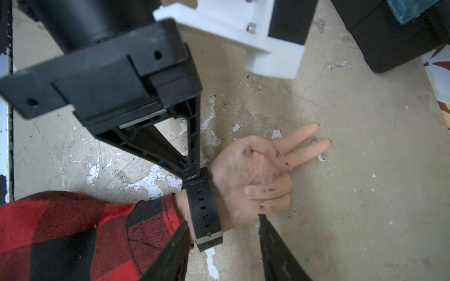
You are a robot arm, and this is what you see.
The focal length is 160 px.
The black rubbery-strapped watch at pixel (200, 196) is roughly 2.2 cm across.
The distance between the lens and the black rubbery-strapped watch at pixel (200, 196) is 13.3 cm.
